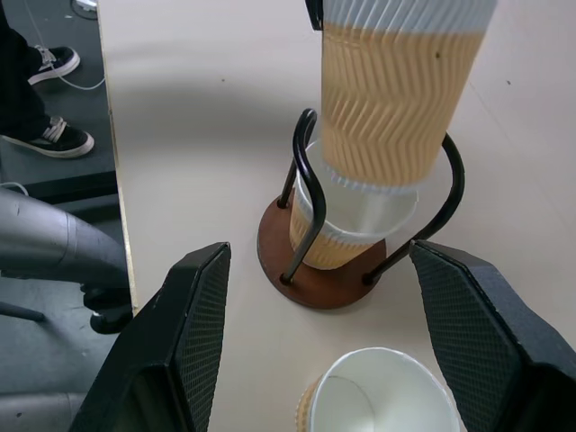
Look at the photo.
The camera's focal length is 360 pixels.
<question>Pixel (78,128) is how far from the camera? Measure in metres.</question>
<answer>1.167</answer>
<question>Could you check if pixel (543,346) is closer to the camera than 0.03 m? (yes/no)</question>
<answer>no</answer>
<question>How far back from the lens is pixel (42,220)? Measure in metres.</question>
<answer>0.429</answer>
